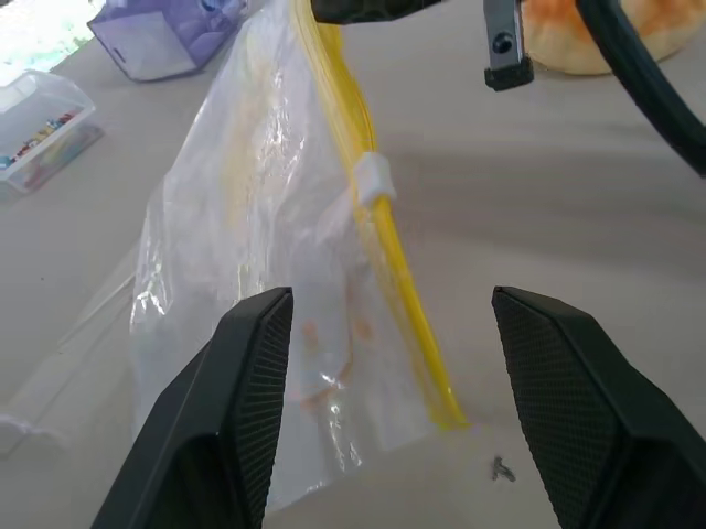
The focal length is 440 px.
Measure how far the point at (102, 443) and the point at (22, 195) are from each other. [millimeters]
274
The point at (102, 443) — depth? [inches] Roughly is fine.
7
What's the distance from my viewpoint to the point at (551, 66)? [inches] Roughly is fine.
10
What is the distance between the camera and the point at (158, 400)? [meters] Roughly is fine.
0.07
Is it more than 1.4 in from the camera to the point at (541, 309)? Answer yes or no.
Yes
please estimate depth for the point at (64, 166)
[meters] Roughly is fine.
0.37
